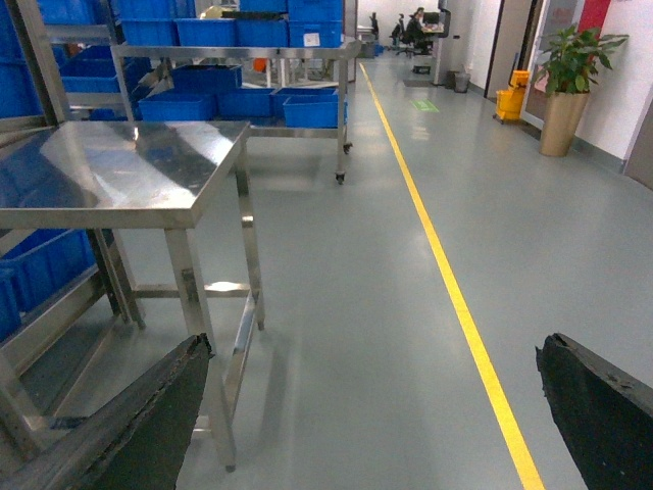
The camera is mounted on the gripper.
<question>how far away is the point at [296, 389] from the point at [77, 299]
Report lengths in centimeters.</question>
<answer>About 77.8 cm.</answer>
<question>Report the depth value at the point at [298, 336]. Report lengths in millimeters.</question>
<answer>About 1563 mm.</answer>
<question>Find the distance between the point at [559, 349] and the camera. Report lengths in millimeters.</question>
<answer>About 93 mm.</answer>
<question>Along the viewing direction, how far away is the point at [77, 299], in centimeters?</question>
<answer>About 133.9 cm.</answer>
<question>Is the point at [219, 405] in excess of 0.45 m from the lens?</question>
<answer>Yes.</answer>
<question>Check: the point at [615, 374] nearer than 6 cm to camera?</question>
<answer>No.</answer>
